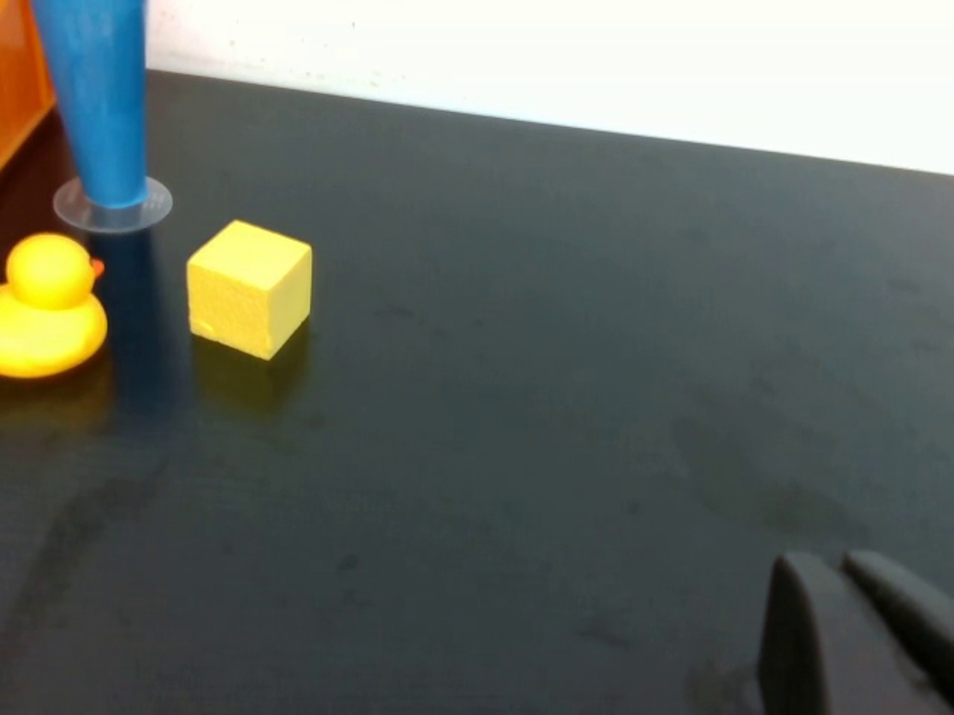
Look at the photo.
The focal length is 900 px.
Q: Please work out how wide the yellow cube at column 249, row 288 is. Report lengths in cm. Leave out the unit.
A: 6.2
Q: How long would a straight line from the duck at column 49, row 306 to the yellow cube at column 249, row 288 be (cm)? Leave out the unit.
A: 8.3
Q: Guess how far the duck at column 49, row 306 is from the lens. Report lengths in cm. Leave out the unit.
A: 38.8
